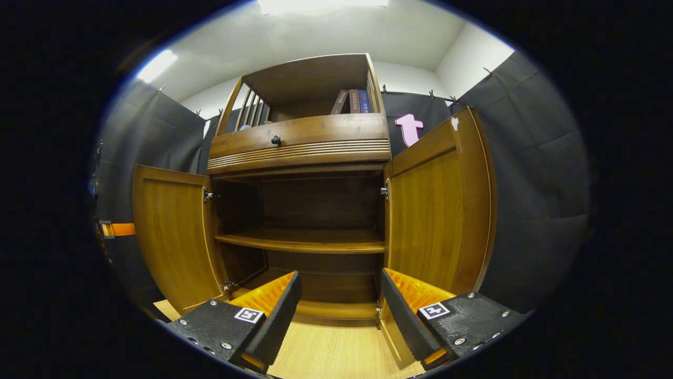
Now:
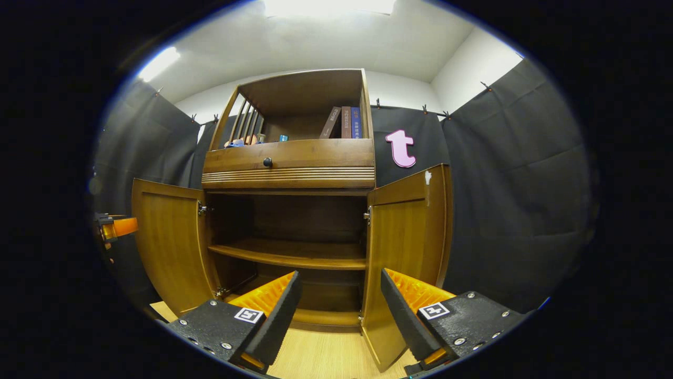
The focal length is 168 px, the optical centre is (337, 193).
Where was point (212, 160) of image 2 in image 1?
[218, 146]
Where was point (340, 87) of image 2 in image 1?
[345, 71]
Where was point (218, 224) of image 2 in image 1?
[225, 213]
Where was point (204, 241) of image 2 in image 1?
[210, 230]
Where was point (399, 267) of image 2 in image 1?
[430, 241]
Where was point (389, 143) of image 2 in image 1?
[399, 127]
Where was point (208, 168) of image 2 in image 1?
[214, 154]
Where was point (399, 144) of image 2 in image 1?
[409, 127]
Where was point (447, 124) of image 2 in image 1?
[455, 108]
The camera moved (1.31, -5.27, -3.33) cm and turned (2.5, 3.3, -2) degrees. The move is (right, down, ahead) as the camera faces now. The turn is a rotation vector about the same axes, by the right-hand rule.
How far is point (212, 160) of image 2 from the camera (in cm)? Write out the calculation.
Same point in image 1: (218, 146)
Lens distortion: too large to triangulate
Depth ≈ 47.8 cm
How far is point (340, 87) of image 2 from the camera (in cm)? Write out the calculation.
Same point in image 1: (345, 71)
Lens distortion: too large to triangulate
Depth ≈ 67.2 cm
